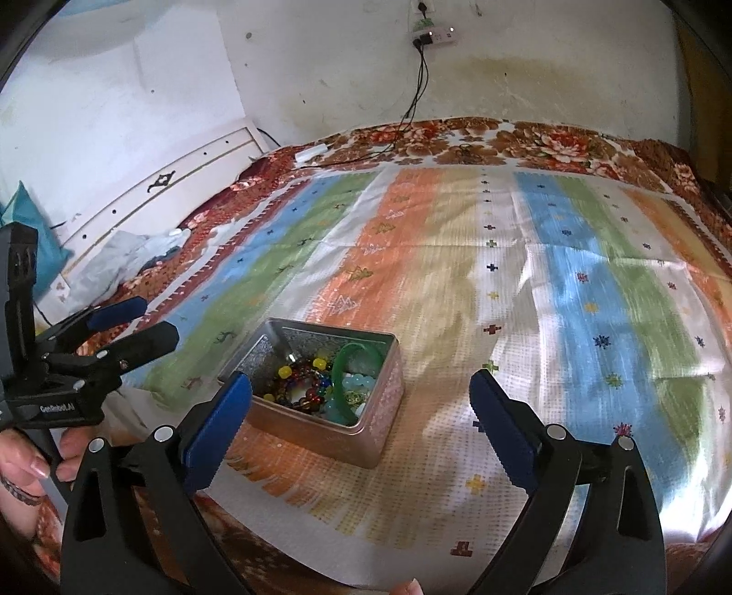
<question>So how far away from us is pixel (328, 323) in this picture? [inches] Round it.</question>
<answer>14 in</answer>
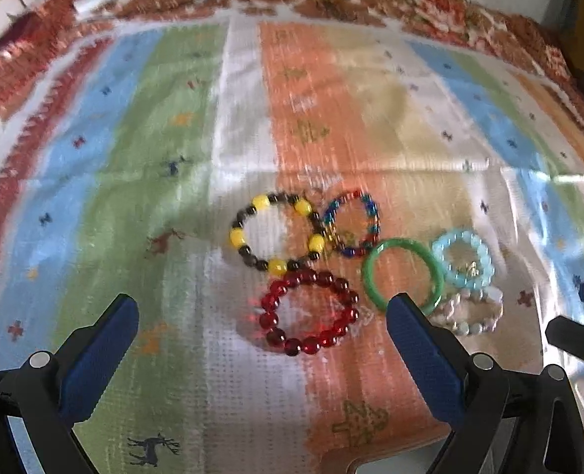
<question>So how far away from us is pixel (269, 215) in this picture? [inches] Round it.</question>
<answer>10 in</answer>
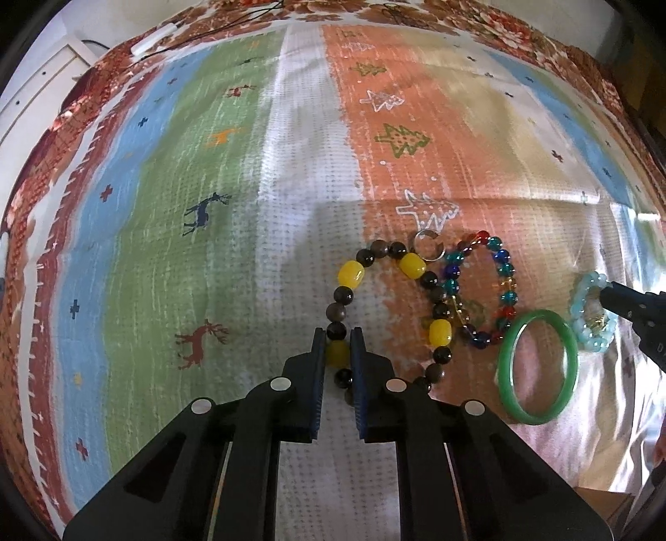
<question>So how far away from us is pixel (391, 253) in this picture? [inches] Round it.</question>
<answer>5 in</answer>
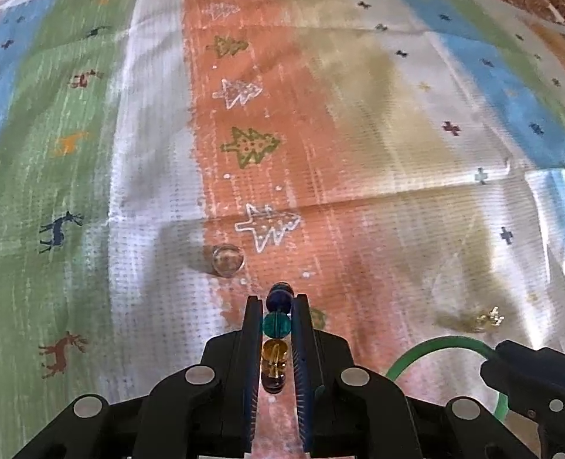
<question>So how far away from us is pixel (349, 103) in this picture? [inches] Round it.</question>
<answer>12 in</answer>
